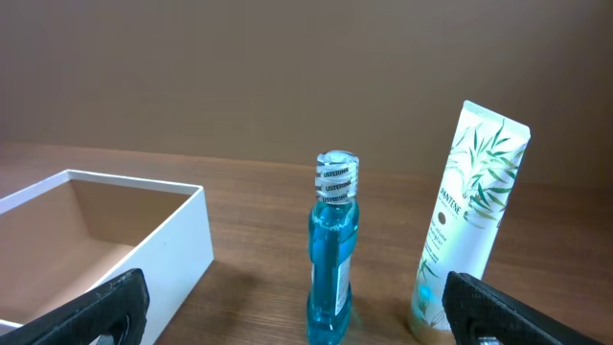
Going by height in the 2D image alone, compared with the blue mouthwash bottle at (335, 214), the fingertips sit lower.
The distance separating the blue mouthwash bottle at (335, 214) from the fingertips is 0.13 m.
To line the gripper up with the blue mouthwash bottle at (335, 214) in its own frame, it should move 0.02 m right and 0.05 m down.
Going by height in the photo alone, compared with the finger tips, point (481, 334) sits lower.
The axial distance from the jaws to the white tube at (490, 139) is 0.12 m.
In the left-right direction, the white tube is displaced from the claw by 0.12 m right.
